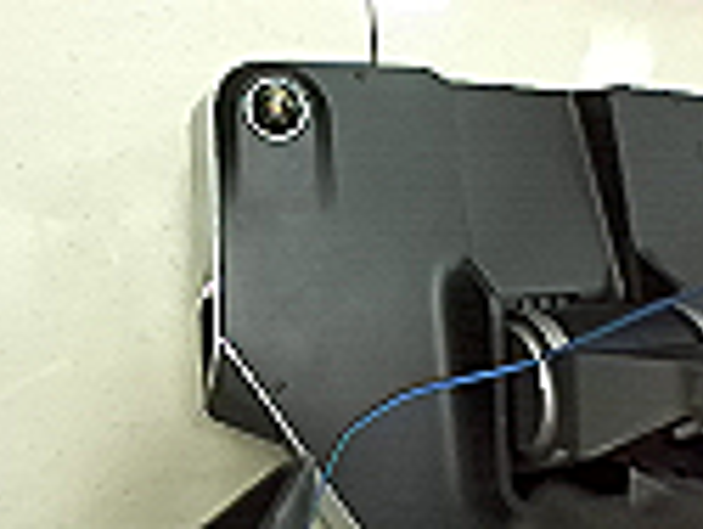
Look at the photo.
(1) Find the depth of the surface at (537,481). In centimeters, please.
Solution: 41.6 centimeters
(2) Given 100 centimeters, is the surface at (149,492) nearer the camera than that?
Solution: yes
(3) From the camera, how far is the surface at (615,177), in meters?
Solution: 0.537 meters
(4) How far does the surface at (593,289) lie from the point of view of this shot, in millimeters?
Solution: 526 millimeters
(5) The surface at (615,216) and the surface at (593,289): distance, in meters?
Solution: 0.085 meters
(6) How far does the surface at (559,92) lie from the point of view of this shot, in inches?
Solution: 22.7 inches
